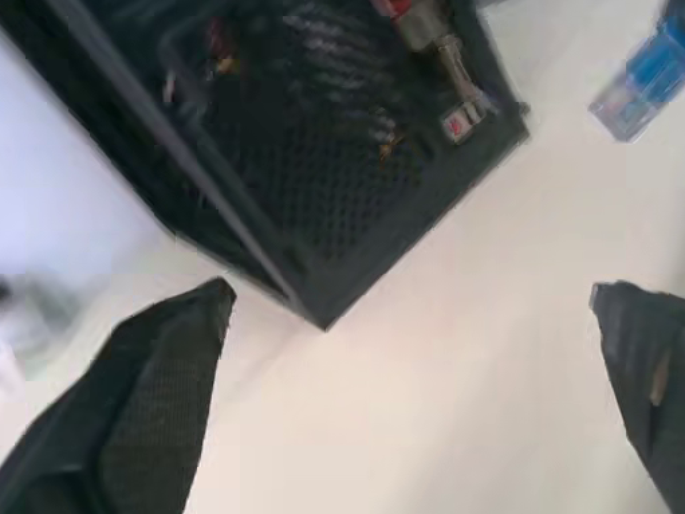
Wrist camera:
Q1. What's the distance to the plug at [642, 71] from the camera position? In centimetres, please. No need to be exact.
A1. 12 cm

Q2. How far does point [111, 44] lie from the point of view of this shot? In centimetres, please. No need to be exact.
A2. 21 cm

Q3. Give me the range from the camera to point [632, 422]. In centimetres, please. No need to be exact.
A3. 8 cm

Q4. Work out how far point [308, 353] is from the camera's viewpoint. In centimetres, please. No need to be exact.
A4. 28 cm

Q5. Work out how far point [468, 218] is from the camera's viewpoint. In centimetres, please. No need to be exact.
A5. 30 cm

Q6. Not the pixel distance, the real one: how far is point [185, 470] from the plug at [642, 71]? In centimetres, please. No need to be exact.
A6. 13 cm

